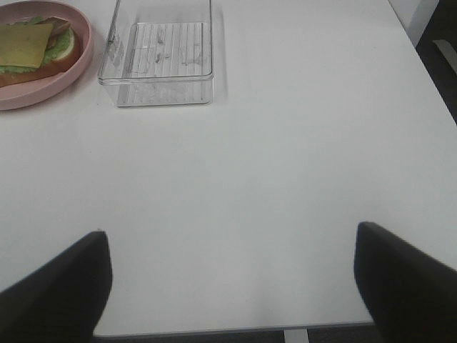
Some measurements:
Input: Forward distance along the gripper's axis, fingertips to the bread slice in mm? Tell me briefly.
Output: About 390 millimetres along the axis.
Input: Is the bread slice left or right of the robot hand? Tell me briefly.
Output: Left, judging by the image.
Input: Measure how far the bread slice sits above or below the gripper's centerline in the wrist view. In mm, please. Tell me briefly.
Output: Just 27 millimetres up.
